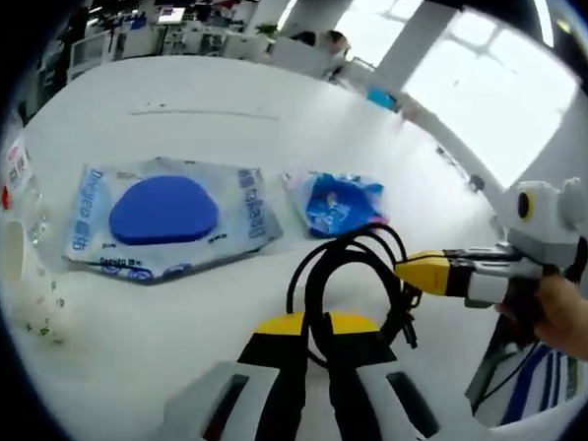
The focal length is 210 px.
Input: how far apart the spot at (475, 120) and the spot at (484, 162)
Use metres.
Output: ~0.456 m
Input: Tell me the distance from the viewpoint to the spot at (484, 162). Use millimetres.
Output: ~1362 mm
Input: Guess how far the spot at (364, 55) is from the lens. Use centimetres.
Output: ~234.9 cm
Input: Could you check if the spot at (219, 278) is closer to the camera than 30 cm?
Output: Yes
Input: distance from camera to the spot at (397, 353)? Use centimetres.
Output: ~16.5 cm
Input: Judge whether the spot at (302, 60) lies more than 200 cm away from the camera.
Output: No
